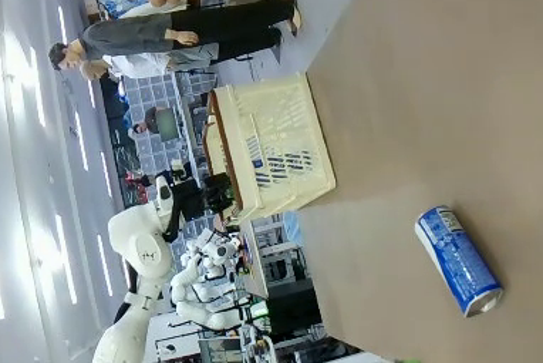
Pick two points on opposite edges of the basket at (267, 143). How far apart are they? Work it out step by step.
Real size ≈ 26.6 cm
Opposite edges: (249, 86), (282, 211)
Apparent size = √((282 - 249)² + (211 - 86)²) = 129 px
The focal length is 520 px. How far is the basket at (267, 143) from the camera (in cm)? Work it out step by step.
Depth = focal length × real size / apparent size = 520 × 26.6 / 129 = 107.2 cm
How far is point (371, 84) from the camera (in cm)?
81.8
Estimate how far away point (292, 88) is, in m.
1.044
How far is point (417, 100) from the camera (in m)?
0.662
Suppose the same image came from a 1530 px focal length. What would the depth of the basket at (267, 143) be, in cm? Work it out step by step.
Depth = focal length × real size / apparent size = 1530 × 26.6 / 129 = 315.5 cm
